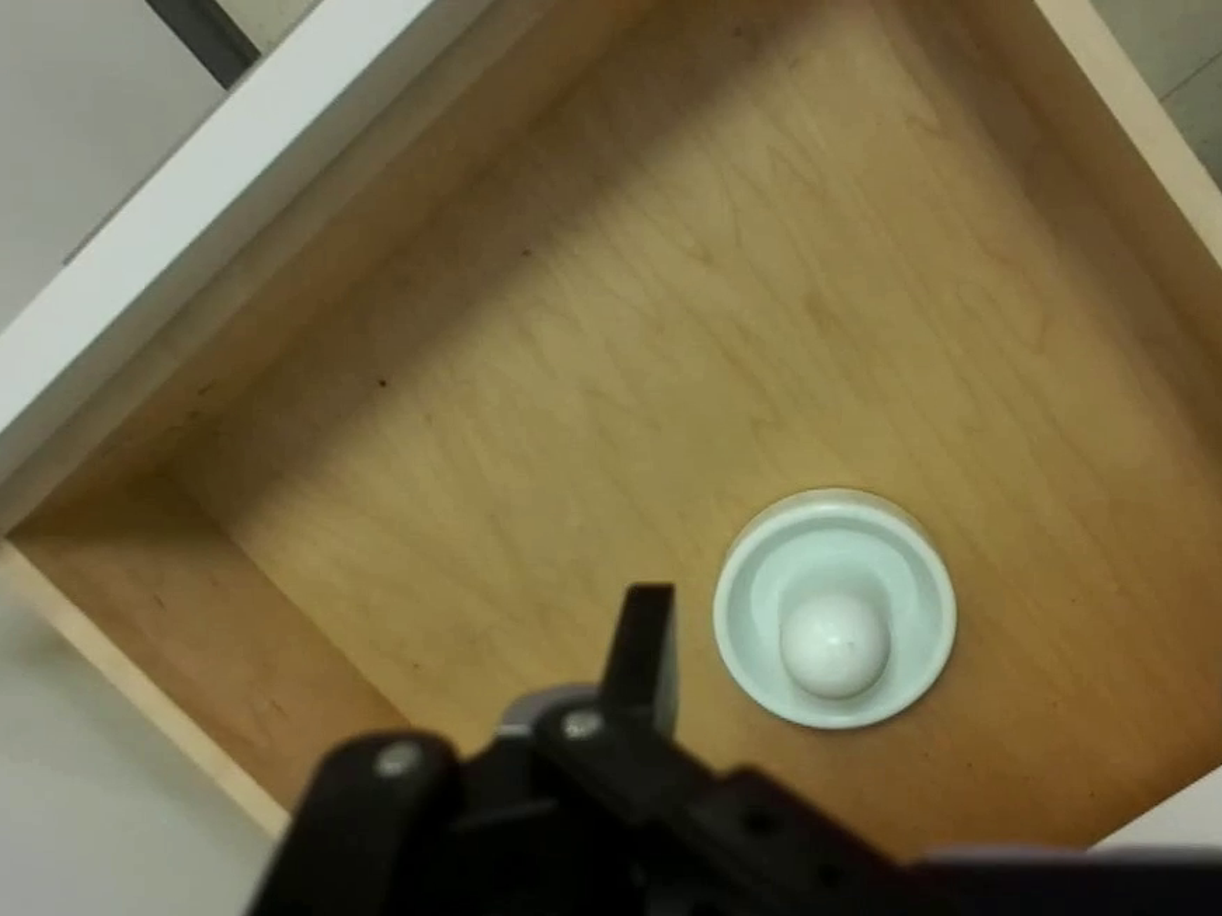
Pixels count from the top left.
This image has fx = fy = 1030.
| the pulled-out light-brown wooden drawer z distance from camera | 41.5 centimeters |
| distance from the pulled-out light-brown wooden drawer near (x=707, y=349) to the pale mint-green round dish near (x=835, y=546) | 9.5 centimeters |
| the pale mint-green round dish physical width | 10.0 centimeters |
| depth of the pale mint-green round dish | 42.0 centimeters |
